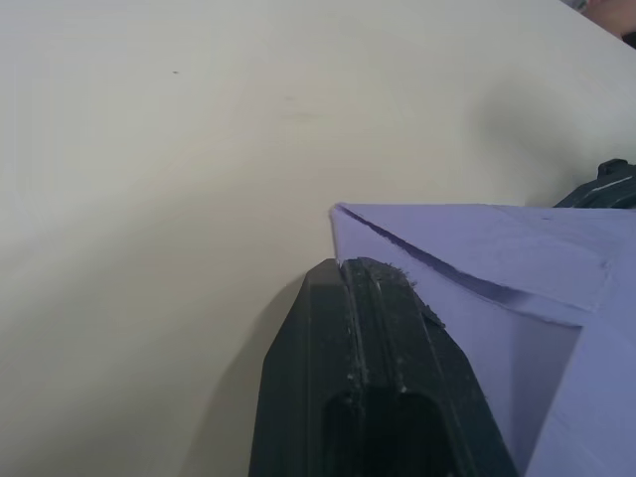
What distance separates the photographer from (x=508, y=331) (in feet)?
0.32

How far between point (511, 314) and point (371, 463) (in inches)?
2.50

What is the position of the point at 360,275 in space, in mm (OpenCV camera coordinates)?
(8, 7, 75)

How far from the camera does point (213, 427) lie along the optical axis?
78 mm

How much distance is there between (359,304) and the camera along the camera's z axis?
67 millimetres

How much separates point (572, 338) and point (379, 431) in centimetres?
7.0

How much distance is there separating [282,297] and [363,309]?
3.6 cm

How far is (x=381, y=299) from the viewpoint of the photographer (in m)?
0.07

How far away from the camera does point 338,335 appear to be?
0.06 meters

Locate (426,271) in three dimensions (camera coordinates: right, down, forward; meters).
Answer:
(0.029, 0.009, 0.105)

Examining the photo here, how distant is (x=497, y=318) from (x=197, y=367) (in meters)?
0.07

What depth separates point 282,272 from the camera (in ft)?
0.33

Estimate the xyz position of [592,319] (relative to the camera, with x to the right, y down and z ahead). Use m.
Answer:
(0.073, 0.022, 0.102)

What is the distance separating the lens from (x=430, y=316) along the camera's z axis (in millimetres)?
70

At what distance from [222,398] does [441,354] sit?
0.05 meters

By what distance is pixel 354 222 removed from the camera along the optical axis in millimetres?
114

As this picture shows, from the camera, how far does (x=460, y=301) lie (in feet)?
0.33
